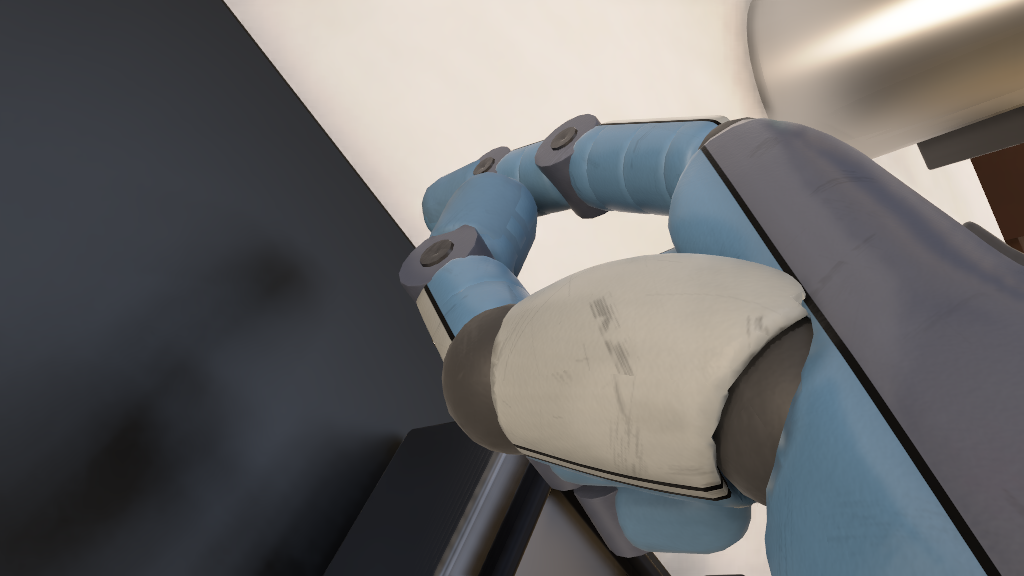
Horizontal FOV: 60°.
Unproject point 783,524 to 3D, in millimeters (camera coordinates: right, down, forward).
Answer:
(22, 20, 73)

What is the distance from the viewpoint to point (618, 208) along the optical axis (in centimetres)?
14.4

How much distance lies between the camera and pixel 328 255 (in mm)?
196

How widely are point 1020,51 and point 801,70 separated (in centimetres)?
9.7

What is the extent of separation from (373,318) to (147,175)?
0.059m

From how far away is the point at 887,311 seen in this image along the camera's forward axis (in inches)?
2.89

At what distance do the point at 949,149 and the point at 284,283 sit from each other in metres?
0.425

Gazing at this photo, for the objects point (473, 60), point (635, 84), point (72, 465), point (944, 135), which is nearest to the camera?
point (72, 465)

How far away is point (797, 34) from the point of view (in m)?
0.451

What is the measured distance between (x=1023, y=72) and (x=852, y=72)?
75 millimetres

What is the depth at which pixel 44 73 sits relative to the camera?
15.6 cm

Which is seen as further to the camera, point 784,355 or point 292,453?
point 292,453

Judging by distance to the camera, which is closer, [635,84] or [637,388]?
[637,388]

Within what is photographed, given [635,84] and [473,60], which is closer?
[473,60]

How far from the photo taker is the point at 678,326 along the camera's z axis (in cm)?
8.3

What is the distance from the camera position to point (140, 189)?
16.5cm

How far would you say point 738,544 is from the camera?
0.338 metres

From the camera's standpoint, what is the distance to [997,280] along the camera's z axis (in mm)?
73

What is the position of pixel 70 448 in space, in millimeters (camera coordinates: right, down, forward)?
(-73, 26, 145)

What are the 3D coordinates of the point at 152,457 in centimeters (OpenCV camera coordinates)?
(-6.3, 3.0, 15.5)

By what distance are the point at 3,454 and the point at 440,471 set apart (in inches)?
3.03

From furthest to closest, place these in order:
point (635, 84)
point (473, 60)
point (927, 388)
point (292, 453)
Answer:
point (635, 84)
point (473, 60)
point (292, 453)
point (927, 388)

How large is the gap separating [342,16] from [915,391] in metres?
0.204
